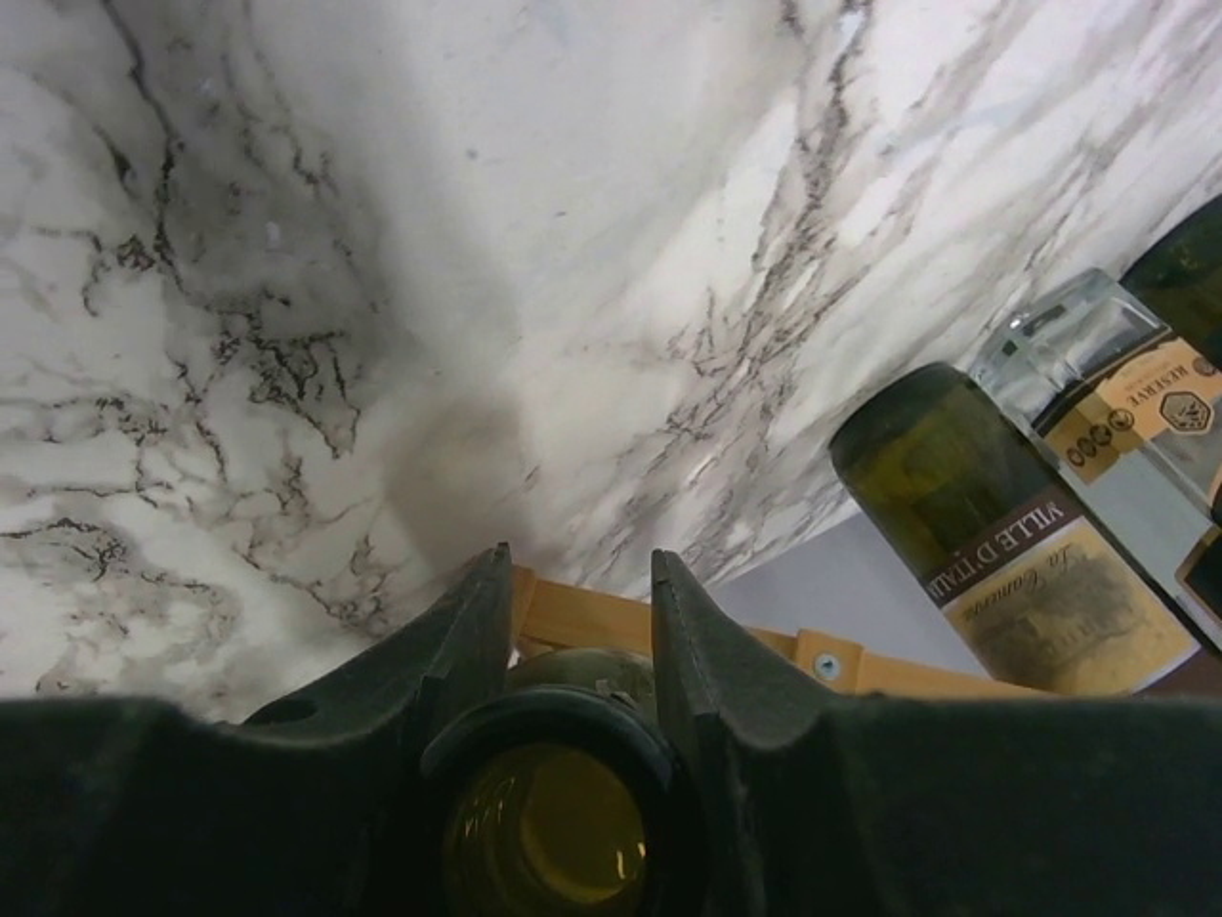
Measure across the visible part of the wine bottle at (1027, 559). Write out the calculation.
Real size ≈ 7.0 cm
Edge pixels: (953, 626), (1086, 507)
Size in pixels = sqrt((1086 - 953)^2 + (626 - 507)^2) = 178 px
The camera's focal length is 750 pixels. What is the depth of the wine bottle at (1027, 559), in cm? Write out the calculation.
Depth = focal length * real size / size in pixels = 750 * 7.0 / 178 = 29.5 cm
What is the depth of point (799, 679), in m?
0.08
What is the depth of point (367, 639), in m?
0.25
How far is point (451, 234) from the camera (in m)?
0.13
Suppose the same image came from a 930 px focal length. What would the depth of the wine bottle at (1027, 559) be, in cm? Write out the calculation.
Depth = focal length * real size / size in pixels = 930 * 7.0 / 178 = 36.6 cm
